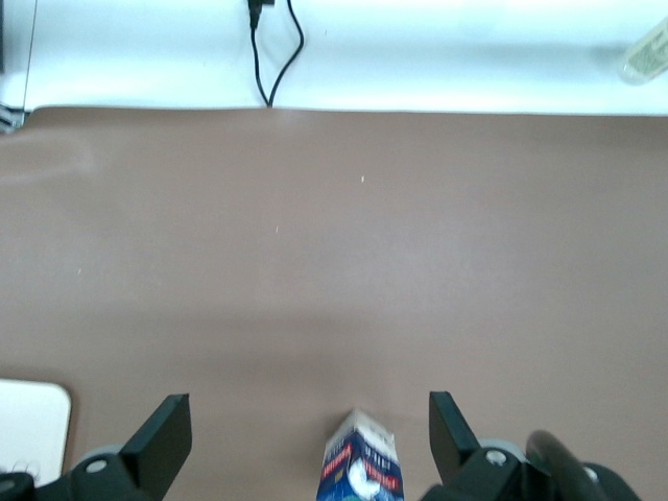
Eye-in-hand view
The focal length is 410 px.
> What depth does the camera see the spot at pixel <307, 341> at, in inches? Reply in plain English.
The spot at pixel <307, 341> has a depth from the camera of 24.3 inches.
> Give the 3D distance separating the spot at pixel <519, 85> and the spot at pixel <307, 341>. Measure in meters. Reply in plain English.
Straight-line distance, the spot at pixel <519, 85> to the spot at pixel <307, 341>: 0.521 meters.
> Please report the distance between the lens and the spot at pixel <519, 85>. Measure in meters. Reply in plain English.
Relative to the camera, the spot at pixel <519, 85> sits at a depth of 0.633 meters.
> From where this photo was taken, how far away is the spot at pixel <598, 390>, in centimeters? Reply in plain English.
From the viewpoint of this photo, the spot at pixel <598, 390> is 59.3 centimeters away.
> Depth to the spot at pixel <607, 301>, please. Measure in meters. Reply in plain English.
Looking through the camera, the spot at pixel <607, 301> is about 0.603 meters away.
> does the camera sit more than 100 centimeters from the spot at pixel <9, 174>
no
